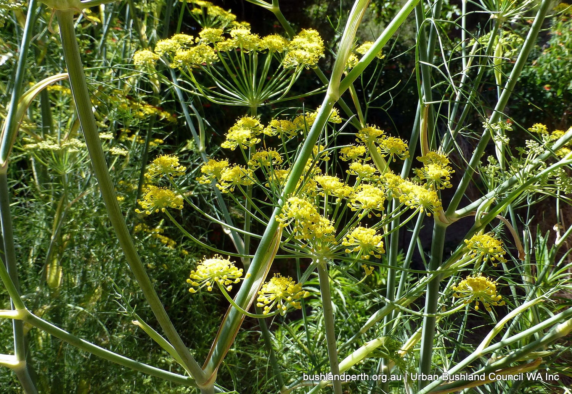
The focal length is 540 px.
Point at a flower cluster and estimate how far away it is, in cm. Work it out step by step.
Location: (234, 41)
Edges: (133, 57), (322, 44)
Size in pixels = √((322 − 133)² + (57 − 44)²) = 189 px
Real size ≈ 6.5 cm
Distance = focal length × real size ÷ size in pixels = 540 × 6.5 ÷ 189 = 18.6 cm
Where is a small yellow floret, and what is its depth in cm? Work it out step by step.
Location: (215, 273)
Edges: (186, 279), (249, 273)
Size in pixels = √((249 − 186)² + (279 − 273)²) = 63 px
Real size ≈ 1.5 cm
Distance = focal length × real size ÷ size in pixels = 540 × 1.5 ÷ 63 = 12.9 cm
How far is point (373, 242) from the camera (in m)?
0.136
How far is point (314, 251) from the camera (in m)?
0.141
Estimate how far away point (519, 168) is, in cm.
15.9
